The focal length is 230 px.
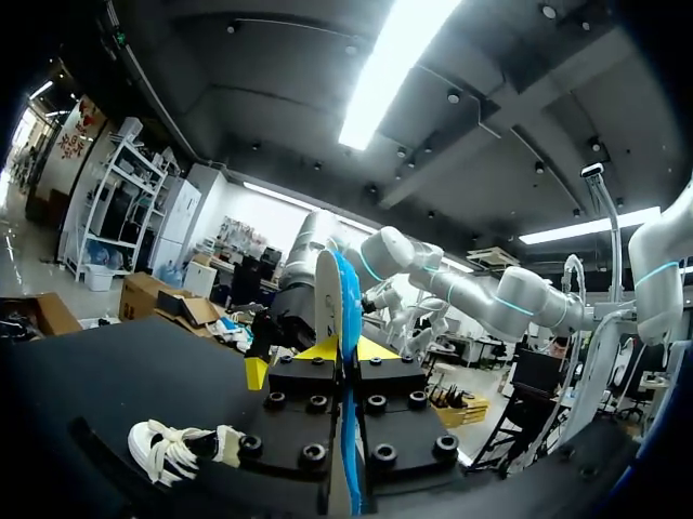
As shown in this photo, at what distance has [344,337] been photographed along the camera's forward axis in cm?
10.9

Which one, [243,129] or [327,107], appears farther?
[243,129]

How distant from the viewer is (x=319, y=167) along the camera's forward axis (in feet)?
15.106

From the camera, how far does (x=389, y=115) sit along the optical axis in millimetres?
2648

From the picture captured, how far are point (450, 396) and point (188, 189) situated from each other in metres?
4.991

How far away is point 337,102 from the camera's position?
2.693 m

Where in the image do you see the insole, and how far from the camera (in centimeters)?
(344,313), 11.1 centimeters

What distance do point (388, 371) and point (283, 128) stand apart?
4.367 metres

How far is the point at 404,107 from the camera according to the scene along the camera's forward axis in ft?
7.918

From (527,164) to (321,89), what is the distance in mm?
3101

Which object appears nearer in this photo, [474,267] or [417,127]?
[417,127]

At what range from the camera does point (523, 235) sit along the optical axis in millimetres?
2823

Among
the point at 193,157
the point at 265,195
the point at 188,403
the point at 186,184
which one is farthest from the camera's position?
the point at 265,195

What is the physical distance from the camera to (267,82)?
249.6cm

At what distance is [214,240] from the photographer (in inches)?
176.85

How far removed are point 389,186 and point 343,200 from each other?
3.488ft

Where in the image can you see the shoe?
(174,448)

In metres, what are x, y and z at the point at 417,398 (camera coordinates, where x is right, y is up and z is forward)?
(0.025, -0.052, 0.068)

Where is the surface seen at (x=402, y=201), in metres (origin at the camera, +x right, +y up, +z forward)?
(1.215, 1.185, 5.027)
